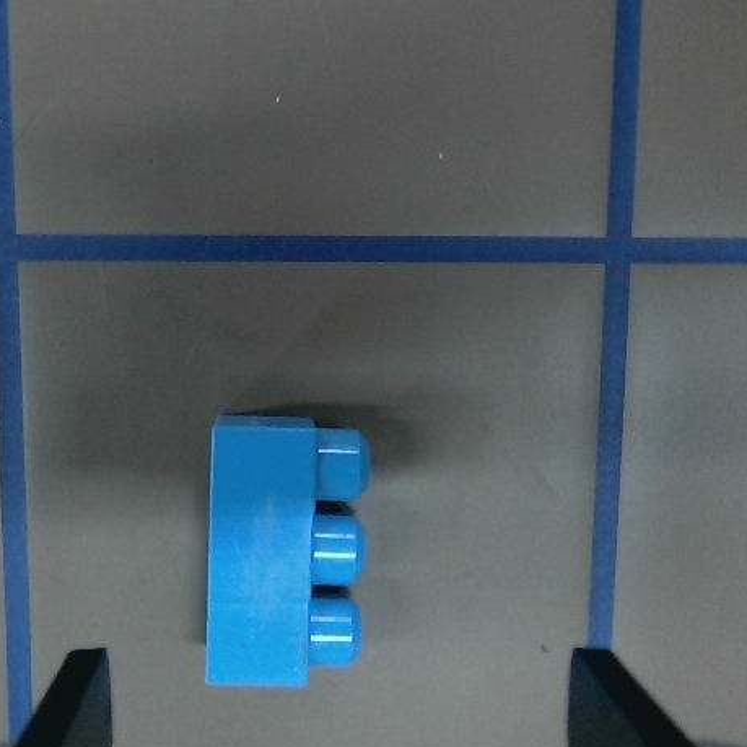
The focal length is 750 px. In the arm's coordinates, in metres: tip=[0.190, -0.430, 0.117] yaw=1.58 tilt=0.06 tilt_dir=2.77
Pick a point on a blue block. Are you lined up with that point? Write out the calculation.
Blue block: at (274, 549)
Where the gripper would land: (318, 537)
Error right in the picture ~ -0.016 m
Error up in the picture ~ -0.004 m
Picture right, in the arm's axes = (cos(yaw), sin(yaw)) = (cos(1.58), sin(1.58)) = (-0.009, 1.000)
Picture up, in the arm's axes = (-sin(yaw), cos(yaw)) = (-1.000, -0.009)
Move = error right * picture right + error up * picture up = -0.016 * (-0.009, 1.000) + (-0.004) * (-1.000, -0.009) = (0.004, -0.016) m
Goal = tip + move = (0.190, -0.430) + (0.004, -0.016) = (0.194, -0.446) m
Distance to move = sqrt(0.004**2 + (-0.016)**2) = 0.016 m
Lined up (within 0.02 m)? 0.016 < 0.02, so yes
